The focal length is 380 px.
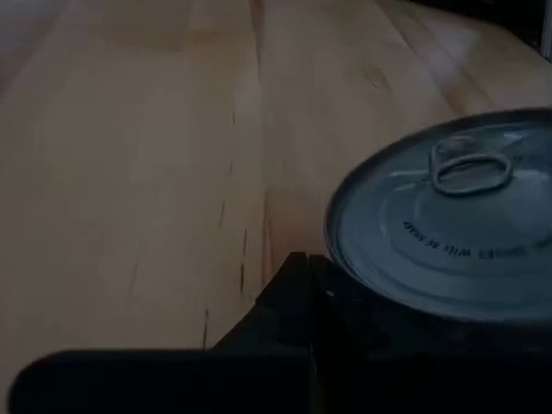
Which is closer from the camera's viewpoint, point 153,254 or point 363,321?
point 363,321

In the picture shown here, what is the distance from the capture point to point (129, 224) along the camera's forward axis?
0.426ft

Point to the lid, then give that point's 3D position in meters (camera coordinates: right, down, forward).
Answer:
(495,217), at (0.066, 0.003, 0.114)

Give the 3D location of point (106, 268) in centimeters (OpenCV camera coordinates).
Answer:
(-5.2, 1.9, 11.6)

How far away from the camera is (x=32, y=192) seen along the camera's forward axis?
132 millimetres

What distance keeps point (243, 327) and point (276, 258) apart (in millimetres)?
66

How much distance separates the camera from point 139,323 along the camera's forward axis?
0.11m

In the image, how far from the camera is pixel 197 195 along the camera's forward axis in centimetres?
14.7

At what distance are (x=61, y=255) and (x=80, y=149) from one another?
5.4 cm

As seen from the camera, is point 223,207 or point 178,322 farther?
point 223,207

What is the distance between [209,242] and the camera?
0.431 feet

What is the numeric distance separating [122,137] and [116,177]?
2.7 cm

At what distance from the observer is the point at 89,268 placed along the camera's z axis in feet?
0.38

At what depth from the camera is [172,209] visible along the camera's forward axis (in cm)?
13.9

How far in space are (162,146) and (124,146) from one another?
15 mm

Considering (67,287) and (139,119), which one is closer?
(67,287)

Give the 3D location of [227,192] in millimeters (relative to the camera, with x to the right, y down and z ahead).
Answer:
(-19, -6, 151)

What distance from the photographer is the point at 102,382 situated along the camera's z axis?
3.6 centimetres
